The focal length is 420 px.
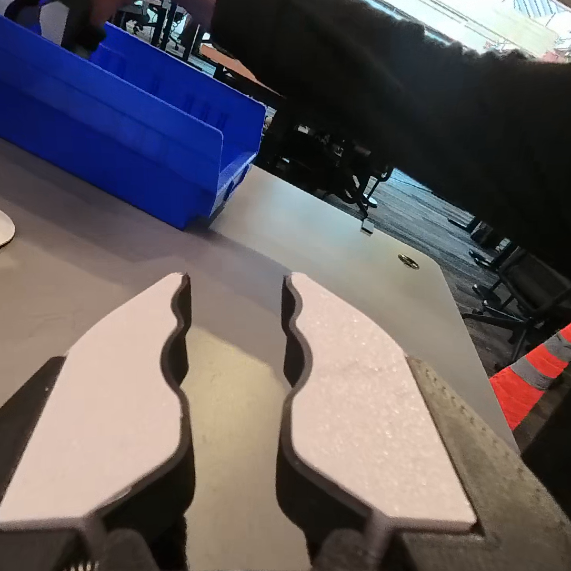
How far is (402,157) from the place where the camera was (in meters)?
0.43

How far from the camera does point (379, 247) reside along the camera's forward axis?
0.65m

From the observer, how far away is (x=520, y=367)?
1.51 meters

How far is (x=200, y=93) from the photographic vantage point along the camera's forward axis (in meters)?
0.53

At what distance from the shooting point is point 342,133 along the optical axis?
1.504 feet

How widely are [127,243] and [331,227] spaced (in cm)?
34.3

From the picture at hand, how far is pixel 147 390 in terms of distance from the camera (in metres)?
0.08

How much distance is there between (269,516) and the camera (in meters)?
0.21

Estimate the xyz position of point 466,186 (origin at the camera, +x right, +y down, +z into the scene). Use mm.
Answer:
(161, -89, 417)

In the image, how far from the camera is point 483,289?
3658 millimetres

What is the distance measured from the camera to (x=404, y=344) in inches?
17.11

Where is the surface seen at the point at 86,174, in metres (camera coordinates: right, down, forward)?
(-0.191, -0.104, 0.388)

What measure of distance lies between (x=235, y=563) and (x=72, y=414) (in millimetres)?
150

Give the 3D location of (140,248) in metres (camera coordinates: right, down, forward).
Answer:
(-0.125, -0.031, 0.347)
